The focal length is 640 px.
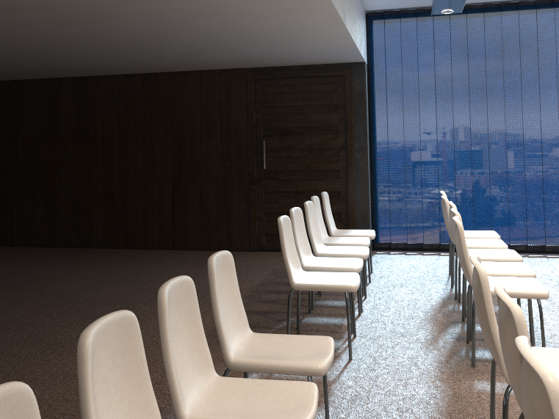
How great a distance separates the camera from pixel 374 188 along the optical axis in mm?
8523

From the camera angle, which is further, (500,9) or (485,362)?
(500,9)

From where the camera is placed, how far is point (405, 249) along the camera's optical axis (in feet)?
28.4

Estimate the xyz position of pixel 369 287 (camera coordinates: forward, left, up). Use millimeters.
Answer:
(6513, -869, -745)

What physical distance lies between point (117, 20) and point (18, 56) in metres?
2.44

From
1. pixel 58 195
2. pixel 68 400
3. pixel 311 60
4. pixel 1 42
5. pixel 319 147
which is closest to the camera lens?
pixel 68 400

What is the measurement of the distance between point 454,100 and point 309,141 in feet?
6.24

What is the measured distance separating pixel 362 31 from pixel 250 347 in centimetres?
553

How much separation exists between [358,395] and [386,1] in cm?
542

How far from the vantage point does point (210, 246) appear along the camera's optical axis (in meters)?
8.80

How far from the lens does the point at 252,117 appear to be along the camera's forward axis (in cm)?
852

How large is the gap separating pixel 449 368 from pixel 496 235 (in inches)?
104

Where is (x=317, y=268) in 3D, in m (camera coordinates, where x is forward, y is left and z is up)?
(5.03, -0.29, -0.44)

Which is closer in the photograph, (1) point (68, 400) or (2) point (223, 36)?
(1) point (68, 400)

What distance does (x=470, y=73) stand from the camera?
8139 mm

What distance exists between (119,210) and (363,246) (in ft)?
14.1

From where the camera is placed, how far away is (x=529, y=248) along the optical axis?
27.0 ft

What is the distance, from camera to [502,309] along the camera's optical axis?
2.24 meters

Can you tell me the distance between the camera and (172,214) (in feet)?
29.1

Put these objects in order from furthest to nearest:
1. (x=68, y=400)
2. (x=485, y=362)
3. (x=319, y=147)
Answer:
(x=319, y=147)
(x=485, y=362)
(x=68, y=400)

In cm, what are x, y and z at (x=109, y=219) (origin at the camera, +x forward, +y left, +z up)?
(906, 239, -14)

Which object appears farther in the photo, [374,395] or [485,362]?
[485,362]

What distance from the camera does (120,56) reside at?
7072 mm
